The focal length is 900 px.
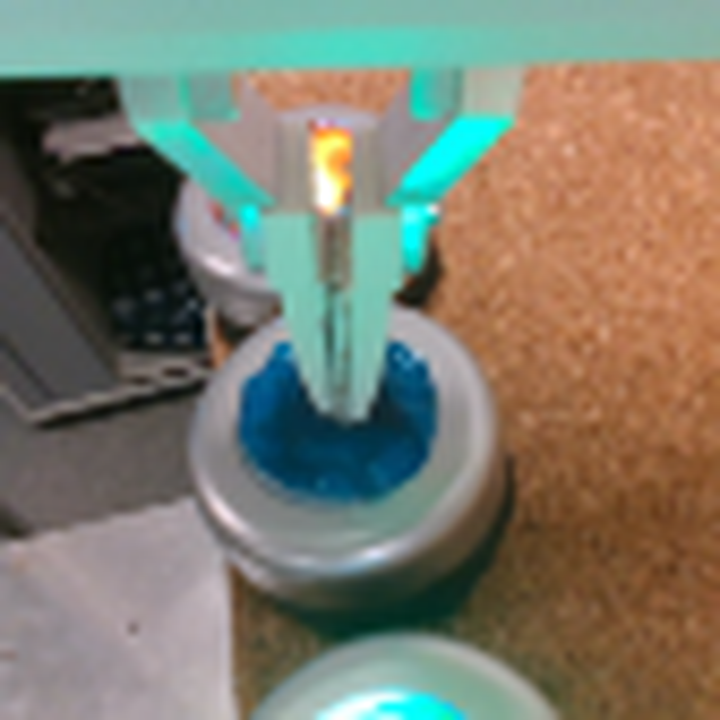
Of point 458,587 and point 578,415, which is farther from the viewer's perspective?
point 578,415

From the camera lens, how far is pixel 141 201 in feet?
5.28

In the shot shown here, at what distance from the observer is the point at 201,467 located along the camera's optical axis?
0.624 ft

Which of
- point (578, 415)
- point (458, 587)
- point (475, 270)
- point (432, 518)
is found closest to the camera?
point (432, 518)

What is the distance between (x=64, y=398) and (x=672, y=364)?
1771 mm

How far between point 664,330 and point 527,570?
7.6cm

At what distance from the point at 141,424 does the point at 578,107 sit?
1.74m

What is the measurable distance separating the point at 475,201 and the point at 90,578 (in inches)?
21.69

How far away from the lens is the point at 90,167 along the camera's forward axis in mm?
1533

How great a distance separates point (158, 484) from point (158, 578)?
115.8cm

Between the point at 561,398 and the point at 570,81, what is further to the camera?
the point at 570,81

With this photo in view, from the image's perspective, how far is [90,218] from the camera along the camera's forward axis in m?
1.61

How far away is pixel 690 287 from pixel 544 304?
38 millimetres

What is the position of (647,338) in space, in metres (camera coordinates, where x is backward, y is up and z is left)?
(-0.235, 0.006, -0.072)

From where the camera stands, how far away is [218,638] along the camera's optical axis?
668 mm

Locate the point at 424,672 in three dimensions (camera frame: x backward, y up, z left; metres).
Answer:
(-0.159, -0.055, -0.010)

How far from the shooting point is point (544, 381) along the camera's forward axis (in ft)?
0.76

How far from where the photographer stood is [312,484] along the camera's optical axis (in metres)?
0.18

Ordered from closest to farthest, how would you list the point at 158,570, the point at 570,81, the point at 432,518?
the point at 432,518 → the point at 570,81 → the point at 158,570

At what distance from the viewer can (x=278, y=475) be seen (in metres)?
0.18

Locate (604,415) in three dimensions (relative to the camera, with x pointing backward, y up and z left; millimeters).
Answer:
(-224, -14, -58)

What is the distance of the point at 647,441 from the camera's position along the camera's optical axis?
0.22 m

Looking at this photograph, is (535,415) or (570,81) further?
(570,81)
